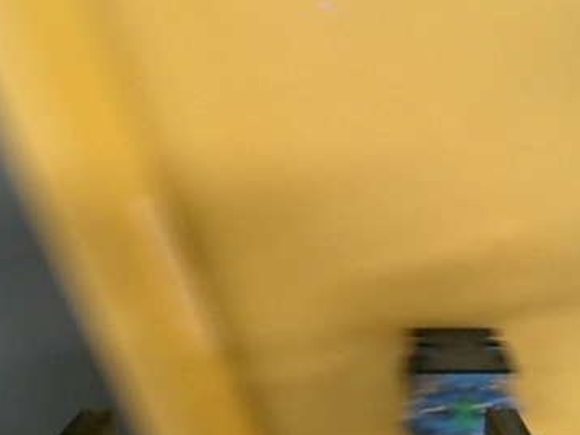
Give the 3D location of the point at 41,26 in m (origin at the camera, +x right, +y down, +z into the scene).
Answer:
(-0.068, -0.053, 0.177)

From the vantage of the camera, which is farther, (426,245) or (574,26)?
(426,245)

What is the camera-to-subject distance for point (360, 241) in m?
0.217

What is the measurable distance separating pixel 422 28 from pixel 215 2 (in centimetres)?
6.4

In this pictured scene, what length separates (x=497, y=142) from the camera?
0.202 meters

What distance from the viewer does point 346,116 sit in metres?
0.203

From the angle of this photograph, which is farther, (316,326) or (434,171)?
(316,326)

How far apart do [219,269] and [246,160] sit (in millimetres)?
41

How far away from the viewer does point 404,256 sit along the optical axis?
0.715ft

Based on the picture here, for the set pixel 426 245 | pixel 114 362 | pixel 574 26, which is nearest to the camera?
pixel 574 26

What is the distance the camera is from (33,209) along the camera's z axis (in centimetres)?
22.5

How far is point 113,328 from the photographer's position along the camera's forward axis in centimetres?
19.6

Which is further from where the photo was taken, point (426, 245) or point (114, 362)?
point (114, 362)

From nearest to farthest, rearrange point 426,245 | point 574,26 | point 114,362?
point 574,26 < point 426,245 < point 114,362

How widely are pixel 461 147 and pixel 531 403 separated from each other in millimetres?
105

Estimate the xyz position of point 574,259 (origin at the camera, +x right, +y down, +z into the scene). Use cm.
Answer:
(9.9, 1.5, 21.5)

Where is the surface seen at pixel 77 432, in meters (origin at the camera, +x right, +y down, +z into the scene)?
(-0.046, 0.046, 0.139)

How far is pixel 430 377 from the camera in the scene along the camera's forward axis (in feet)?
0.678

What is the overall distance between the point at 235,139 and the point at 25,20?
69 mm

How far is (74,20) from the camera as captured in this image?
185 millimetres

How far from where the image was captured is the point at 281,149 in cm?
20.7

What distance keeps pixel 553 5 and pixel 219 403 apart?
6.77 inches

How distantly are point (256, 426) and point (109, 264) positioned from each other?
0.294 ft
